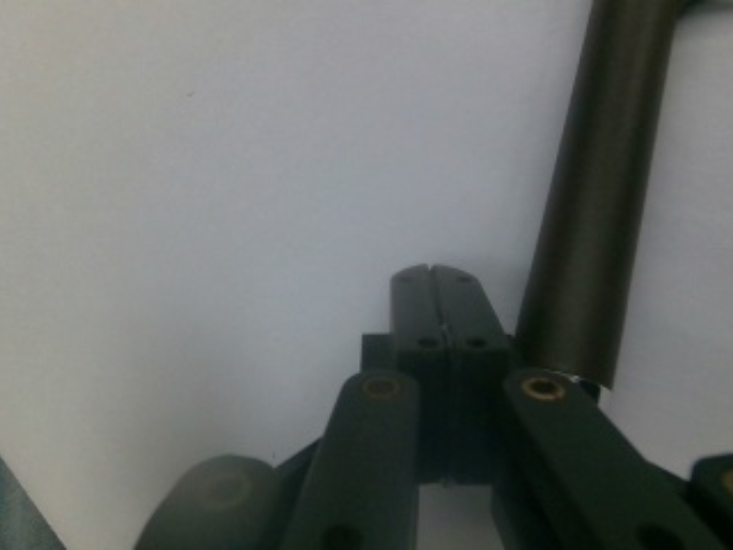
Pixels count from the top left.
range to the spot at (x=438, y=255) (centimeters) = 12.0
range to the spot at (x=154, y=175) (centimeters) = 14.5
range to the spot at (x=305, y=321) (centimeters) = 12.3
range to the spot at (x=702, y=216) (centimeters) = 10.8
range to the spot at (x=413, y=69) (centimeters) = 13.5
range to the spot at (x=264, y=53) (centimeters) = 14.7
